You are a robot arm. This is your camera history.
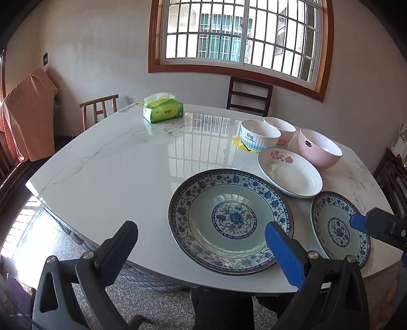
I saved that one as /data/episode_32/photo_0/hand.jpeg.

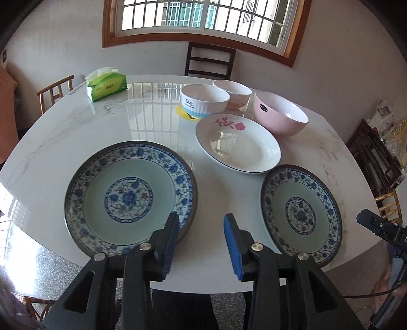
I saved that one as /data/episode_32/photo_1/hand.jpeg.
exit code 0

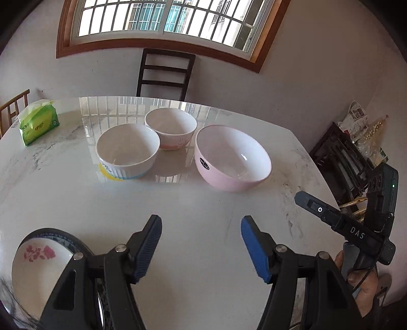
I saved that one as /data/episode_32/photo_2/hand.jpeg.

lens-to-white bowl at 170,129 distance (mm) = 360
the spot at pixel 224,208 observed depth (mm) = 274
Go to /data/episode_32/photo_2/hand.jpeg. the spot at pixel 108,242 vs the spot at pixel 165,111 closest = spot at pixel 108,242
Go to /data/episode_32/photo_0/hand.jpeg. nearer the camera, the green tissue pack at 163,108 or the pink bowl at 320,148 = pink bowl
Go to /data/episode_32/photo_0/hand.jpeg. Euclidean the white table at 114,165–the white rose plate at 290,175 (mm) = 410
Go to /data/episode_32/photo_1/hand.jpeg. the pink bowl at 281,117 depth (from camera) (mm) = 274
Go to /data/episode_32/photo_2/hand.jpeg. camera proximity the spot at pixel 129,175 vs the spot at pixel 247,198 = spot at pixel 129,175
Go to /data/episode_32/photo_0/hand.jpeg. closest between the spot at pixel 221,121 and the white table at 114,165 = white table at 114,165
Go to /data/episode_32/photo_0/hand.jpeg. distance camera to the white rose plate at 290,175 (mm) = 330
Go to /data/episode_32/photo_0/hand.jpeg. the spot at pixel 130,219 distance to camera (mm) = 219
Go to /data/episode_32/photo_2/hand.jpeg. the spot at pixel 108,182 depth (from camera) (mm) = 240
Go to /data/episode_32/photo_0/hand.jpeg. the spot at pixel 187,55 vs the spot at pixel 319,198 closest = spot at pixel 319,198
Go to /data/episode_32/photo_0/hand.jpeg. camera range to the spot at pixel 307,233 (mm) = 210
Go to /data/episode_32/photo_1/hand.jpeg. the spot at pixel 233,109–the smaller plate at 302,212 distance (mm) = 320
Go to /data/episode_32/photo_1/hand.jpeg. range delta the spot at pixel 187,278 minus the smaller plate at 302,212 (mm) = -74
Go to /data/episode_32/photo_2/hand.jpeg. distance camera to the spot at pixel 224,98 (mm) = 1100
